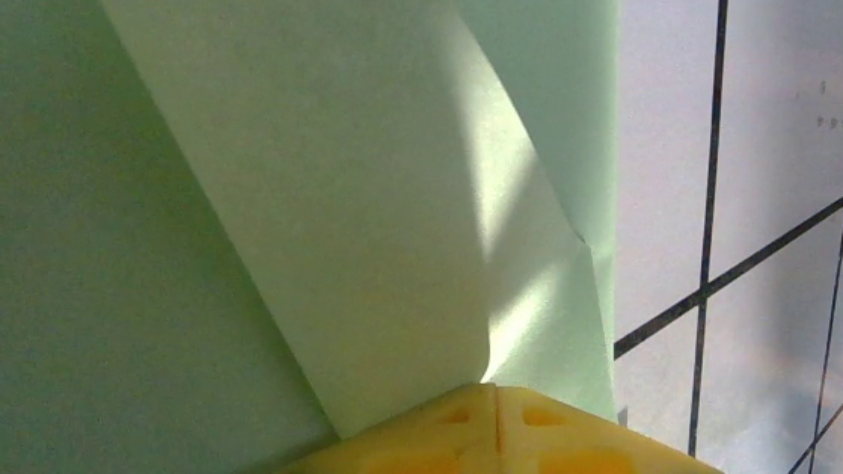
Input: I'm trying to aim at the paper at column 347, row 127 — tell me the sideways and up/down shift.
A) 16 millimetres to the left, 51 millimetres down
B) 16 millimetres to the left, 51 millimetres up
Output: B
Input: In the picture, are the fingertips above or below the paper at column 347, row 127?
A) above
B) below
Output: B
